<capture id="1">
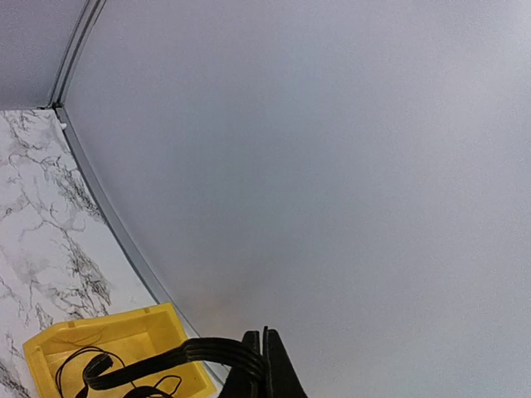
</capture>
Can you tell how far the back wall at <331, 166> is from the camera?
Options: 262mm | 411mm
262mm

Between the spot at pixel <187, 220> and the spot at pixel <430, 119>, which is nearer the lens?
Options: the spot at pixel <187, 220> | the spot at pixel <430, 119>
the spot at pixel <430, 119>

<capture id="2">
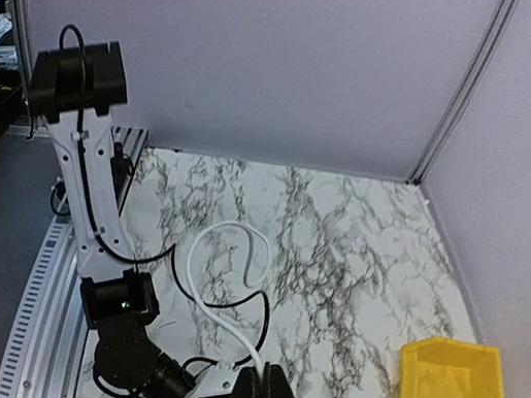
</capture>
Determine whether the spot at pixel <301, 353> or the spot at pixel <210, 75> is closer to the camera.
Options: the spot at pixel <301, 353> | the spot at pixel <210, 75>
the spot at pixel <301, 353>

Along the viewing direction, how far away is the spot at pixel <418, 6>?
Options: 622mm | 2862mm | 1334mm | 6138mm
622mm

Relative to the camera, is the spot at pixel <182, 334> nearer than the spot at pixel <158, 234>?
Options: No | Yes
Yes

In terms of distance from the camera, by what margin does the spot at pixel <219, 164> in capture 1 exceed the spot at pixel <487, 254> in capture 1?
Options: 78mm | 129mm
129mm

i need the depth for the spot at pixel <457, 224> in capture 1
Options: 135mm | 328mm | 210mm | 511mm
210mm

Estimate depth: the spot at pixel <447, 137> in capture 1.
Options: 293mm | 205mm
205mm

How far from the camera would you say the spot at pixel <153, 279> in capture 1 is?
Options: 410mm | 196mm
410mm

